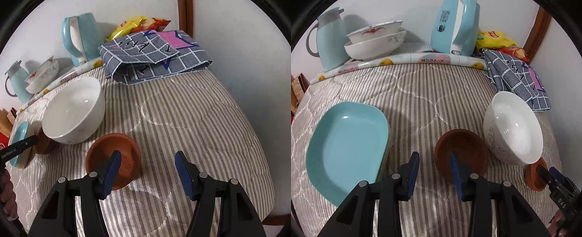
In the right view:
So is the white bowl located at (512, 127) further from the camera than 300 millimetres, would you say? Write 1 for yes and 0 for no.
0
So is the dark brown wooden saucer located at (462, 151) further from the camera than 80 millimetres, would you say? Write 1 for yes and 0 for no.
1
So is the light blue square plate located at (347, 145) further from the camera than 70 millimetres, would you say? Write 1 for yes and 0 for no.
1
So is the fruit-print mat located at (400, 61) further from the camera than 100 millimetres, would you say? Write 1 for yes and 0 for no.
1
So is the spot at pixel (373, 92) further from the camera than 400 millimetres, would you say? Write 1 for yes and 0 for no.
0
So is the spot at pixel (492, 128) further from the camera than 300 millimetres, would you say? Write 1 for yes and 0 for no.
0
